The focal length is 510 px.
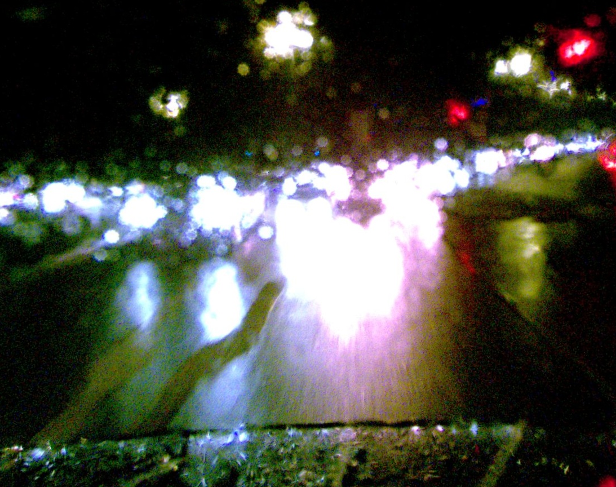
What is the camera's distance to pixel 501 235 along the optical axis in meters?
10.4

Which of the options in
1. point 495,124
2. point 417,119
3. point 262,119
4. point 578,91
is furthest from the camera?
point 417,119

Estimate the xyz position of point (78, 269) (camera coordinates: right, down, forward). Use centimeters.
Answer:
(-378, 39, 900)

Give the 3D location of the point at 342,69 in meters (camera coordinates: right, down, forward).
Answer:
(5.17, -26.01, 74.18)

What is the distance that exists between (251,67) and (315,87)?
10.7 metres

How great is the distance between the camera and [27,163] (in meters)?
69.3

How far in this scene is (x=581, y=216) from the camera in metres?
11.6

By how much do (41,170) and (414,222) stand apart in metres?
69.4

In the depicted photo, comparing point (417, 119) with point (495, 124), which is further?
point (417, 119)

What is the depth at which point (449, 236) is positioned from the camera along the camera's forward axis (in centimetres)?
1072

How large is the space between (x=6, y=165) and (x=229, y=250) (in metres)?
79.9

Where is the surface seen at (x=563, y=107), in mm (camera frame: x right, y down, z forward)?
(6037, -3144, 11374)

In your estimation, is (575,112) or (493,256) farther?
(575,112)

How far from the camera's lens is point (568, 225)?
11358 mm

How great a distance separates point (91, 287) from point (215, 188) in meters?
2.59

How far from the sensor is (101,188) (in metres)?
33.3

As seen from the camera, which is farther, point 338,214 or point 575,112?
point 338,214

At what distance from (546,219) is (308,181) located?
1216 cm

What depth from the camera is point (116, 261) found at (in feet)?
31.0

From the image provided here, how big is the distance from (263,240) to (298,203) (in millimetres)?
11591

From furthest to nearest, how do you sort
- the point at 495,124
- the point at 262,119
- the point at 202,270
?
the point at 262,119, the point at 495,124, the point at 202,270

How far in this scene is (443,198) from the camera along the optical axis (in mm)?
17475

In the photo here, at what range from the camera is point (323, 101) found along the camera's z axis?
6276 cm
